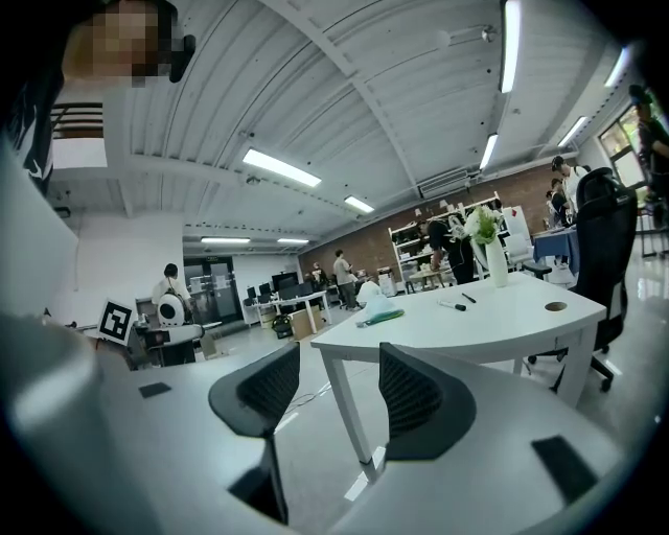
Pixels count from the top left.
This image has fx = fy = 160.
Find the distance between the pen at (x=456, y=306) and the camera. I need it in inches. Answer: Maybe 17.3 inches.
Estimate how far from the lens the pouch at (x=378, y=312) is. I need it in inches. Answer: 23.1 inches or so.
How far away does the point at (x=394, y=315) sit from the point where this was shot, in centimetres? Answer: 56.8 centimetres, roughly.
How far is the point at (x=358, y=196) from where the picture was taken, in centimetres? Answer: 392.4 centimetres or so.
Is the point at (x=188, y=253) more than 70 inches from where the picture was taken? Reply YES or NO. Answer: YES
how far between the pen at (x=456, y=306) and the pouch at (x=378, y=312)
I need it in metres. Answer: They're about 0.276 metres apart.
